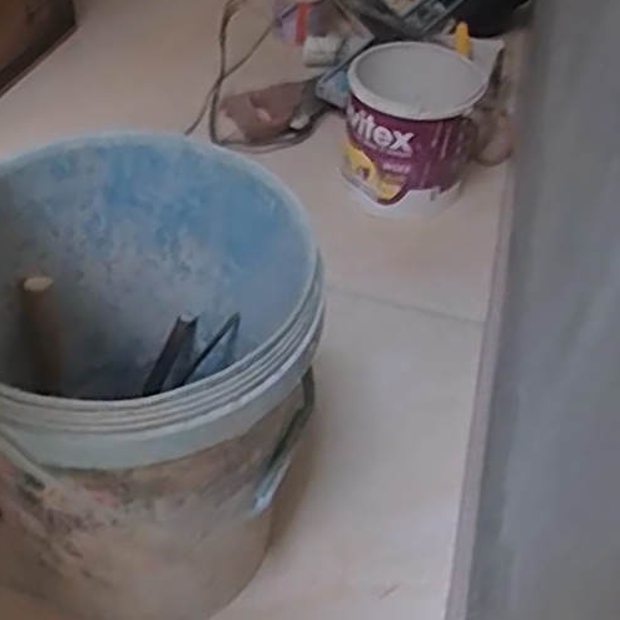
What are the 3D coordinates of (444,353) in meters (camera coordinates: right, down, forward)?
(0.159, 0.051, 1.075)

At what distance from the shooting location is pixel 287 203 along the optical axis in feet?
2.341

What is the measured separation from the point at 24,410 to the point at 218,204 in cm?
29.8

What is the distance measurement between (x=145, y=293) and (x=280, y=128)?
606 mm

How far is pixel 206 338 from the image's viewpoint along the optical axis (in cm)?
87.9

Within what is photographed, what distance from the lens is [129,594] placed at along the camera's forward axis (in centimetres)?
73.3

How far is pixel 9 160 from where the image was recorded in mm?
700

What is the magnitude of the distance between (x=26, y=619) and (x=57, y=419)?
0.366m

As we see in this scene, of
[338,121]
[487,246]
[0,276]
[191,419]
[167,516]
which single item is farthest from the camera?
[338,121]

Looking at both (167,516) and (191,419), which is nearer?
(191,419)

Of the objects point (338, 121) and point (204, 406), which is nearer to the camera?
point (204, 406)

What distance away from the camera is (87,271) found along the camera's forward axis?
83.0 centimetres

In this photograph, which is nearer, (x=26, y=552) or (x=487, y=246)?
(x=26, y=552)

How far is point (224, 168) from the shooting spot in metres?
0.746

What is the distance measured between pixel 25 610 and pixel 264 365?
414mm

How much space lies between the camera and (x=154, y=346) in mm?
906

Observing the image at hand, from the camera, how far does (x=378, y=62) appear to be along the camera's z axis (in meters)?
1.237

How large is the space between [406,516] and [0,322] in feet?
1.491

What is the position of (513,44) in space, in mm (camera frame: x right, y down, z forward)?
(350, -462, 1522)

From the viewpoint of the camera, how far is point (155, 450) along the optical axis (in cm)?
56.6

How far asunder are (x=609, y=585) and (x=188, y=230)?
1.741 ft

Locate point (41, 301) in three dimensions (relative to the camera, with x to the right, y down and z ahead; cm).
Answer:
(-25.9, -0.8, 81.6)

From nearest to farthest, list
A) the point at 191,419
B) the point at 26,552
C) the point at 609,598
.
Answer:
1. the point at 609,598
2. the point at 191,419
3. the point at 26,552
